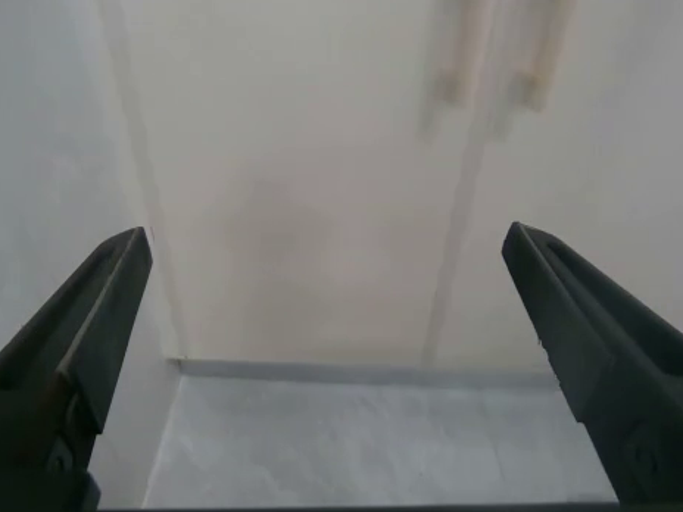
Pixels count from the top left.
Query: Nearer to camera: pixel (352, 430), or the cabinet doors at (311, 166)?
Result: The cabinet doors at (311, 166), it seems.
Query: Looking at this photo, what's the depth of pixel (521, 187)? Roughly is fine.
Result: That's 61 centimetres.
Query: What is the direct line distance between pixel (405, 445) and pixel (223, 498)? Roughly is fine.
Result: ~31 centimetres
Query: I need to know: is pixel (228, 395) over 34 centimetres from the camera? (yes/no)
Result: yes
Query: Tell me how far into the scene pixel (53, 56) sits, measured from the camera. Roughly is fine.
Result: Around 44 centimetres.
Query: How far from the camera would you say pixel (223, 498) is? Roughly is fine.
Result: The depth is 71 centimetres.
